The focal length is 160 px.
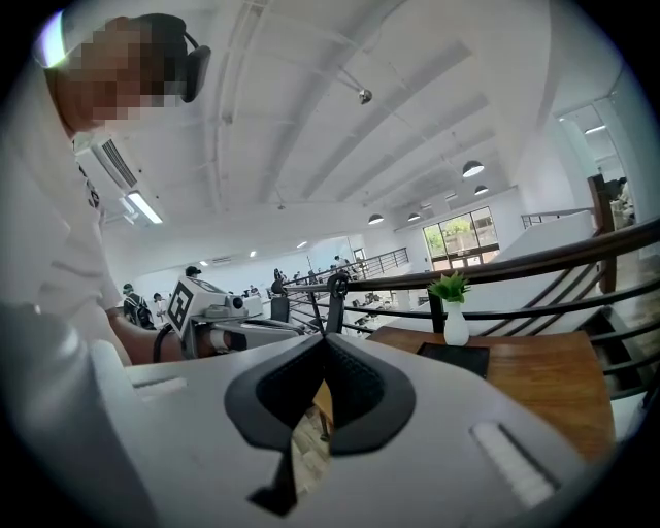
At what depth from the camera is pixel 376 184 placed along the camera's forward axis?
5.145m

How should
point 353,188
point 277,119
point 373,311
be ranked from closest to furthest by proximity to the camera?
point 373,311
point 277,119
point 353,188

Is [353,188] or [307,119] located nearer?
[307,119]

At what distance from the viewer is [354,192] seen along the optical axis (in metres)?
5.338

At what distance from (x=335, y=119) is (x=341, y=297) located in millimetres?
3278

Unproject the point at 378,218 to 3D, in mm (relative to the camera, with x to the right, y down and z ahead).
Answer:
(1788, -1342, 4920)

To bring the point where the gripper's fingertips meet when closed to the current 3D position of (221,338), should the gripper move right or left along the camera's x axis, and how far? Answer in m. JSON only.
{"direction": "left", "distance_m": 0.116}

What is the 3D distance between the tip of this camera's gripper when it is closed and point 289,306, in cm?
156.1

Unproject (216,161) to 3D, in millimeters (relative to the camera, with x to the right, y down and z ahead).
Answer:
(-1940, -1734, 2177)

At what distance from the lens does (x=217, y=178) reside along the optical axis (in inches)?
103.38

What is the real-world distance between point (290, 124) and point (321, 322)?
3.303 meters

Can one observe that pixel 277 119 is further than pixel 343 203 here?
No

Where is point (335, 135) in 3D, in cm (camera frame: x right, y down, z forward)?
(23.6, -269.4, 289.3)

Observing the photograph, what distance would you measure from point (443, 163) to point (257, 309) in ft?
21.657

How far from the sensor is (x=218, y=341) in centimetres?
15.4

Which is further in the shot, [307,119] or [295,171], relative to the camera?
[295,171]

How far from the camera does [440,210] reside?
5547 mm

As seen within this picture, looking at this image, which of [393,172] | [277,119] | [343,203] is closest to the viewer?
[277,119]

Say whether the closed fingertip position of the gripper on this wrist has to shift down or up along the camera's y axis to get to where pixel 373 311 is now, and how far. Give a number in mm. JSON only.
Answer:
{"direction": "down", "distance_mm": 349}

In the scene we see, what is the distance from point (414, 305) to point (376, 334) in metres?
8.315

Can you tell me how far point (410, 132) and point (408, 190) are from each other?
3.153 meters

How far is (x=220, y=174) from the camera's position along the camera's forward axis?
2.519 metres

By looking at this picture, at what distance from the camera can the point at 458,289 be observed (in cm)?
46.5

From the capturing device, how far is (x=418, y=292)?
7.484 m

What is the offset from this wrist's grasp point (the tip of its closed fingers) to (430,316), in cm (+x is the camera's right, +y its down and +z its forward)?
(59.0, 26.5, 63.0)

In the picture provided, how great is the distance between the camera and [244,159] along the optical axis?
272.4cm

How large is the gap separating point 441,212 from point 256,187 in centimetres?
702.5
